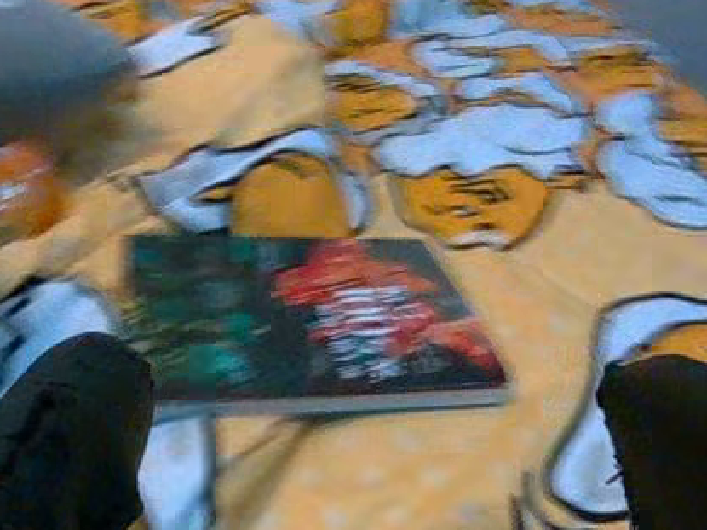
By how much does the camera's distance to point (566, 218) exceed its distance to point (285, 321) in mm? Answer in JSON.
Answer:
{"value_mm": 155}
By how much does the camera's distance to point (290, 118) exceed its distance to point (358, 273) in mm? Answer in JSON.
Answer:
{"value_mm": 65}
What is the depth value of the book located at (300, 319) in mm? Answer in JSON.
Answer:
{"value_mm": 381}
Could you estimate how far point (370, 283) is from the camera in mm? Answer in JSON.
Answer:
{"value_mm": 421}
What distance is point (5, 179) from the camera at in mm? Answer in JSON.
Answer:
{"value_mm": 406}
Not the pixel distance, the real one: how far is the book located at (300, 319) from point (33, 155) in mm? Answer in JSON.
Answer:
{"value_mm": 202}
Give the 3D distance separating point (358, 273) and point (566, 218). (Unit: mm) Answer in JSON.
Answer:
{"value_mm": 193}
